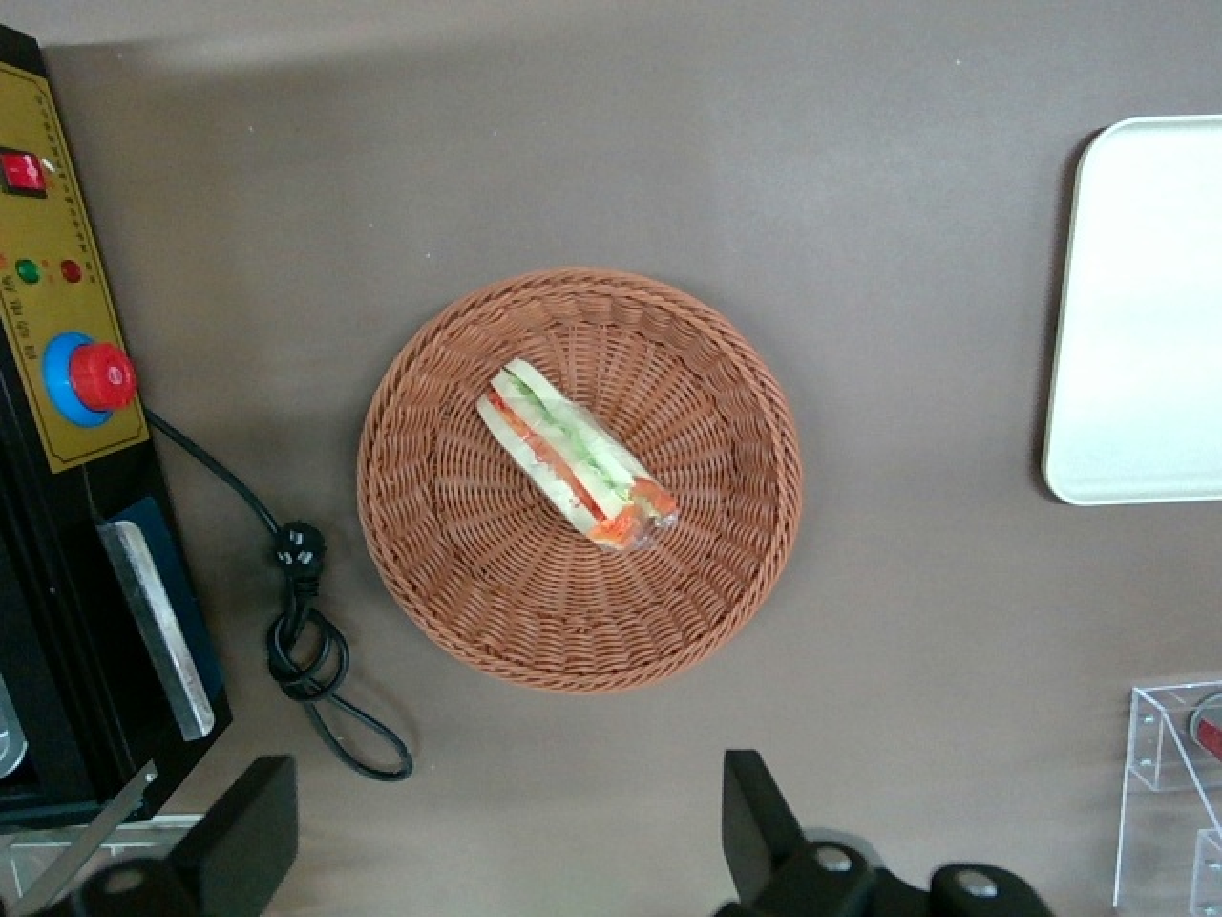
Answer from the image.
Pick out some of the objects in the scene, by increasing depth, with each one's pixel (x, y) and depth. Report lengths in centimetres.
- wrapped sandwich: [590, 478], 43.4 cm
- black power cord: [298, 547], 52.4 cm
- white tray: [1137, 394], 53.7 cm
- brown wicker basket: [463, 541], 54.4 cm
- clear acrylic box: [1169, 845], 63.5 cm

